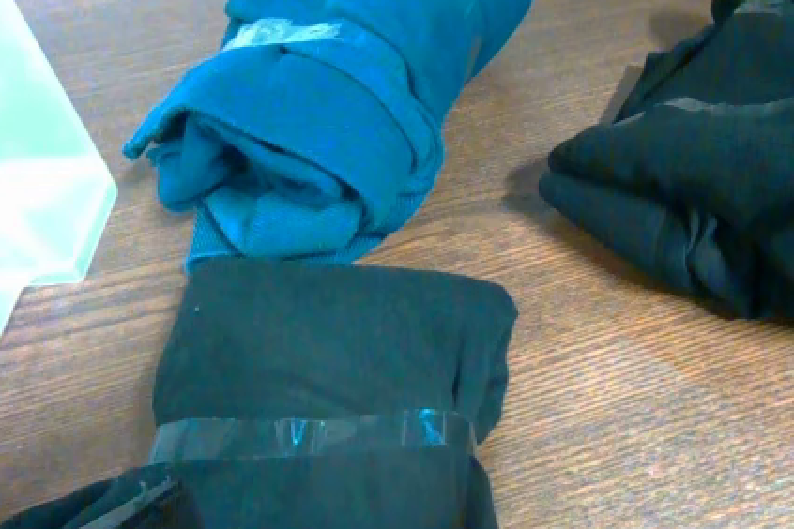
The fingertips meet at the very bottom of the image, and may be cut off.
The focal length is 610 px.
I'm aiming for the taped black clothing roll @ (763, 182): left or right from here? Right
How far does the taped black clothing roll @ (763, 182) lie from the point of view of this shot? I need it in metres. Approx. 0.209 m
